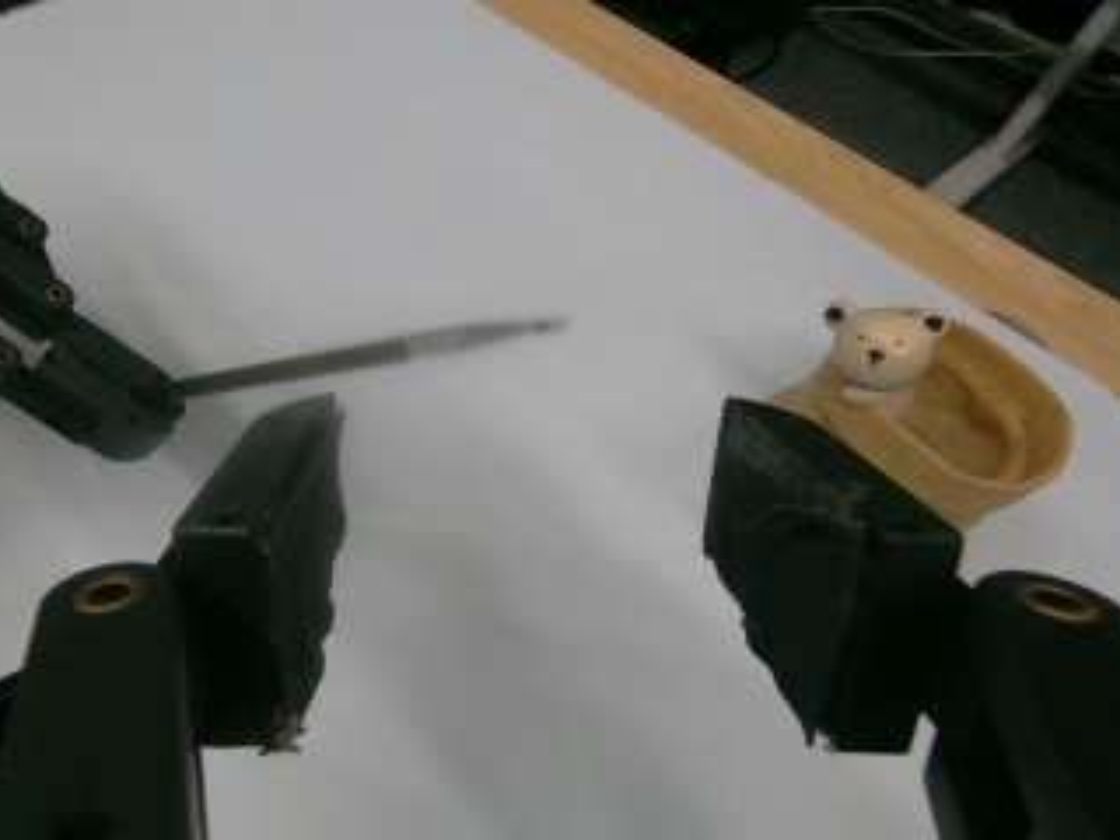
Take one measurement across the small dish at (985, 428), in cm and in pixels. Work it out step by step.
Actual span ≈ 8.0 cm
Edge pixels: (835, 340), (1048, 481)
Span in the image = √((1048 − 835)² + (481 − 340)²) = 255 px
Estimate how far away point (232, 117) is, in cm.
42.4
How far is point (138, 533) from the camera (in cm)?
28.6
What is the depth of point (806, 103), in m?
1.557
